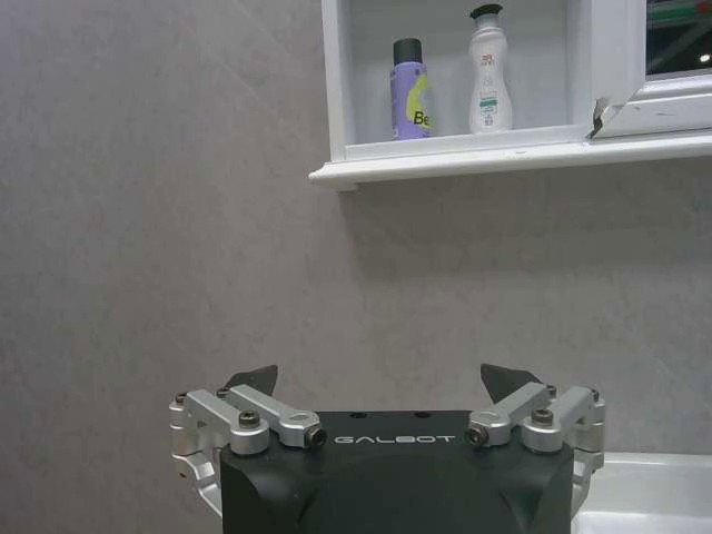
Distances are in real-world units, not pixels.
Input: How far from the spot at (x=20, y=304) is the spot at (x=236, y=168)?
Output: 43.5 centimeters
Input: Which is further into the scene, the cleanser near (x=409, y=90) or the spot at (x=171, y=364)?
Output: the spot at (x=171, y=364)
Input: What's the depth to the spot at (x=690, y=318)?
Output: 51.8 centimeters
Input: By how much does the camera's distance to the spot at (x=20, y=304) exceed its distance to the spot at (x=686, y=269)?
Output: 17.3 centimeters
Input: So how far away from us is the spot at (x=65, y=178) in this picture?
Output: 64.9 centimeters
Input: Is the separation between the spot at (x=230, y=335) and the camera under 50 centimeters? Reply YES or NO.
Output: NO
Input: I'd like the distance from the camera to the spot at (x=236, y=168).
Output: 60.3 centimeters
